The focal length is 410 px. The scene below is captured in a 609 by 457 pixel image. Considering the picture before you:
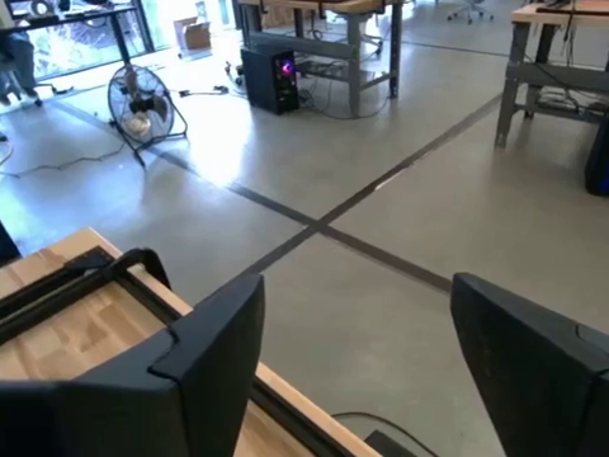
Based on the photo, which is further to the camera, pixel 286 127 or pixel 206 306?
pixel 286 127

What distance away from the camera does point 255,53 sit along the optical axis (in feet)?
11.592

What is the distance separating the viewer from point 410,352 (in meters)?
1.558

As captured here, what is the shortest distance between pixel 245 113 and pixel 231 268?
2043 millimetres

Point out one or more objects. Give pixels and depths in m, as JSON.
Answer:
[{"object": "grey floor", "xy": [432, 179], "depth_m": 2.555}]

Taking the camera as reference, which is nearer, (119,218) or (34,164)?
(119,218)

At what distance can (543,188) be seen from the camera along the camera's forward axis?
7.764 ft

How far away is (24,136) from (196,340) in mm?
4348

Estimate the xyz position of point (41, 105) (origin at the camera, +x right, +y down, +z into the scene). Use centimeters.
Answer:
(-261.9, -122.1, 422.8)

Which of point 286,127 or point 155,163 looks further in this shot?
point 286,127

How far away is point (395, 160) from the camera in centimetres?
279.0

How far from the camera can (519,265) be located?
1875mm

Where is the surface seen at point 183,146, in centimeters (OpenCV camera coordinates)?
(-92.5, -62.9, 322.2)

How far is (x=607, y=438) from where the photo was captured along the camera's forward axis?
5.5cm

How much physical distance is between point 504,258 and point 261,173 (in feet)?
5.251

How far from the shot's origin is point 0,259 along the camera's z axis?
2.304 m

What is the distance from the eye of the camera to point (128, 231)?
7.801ft

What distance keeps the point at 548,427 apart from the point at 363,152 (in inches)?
115.32
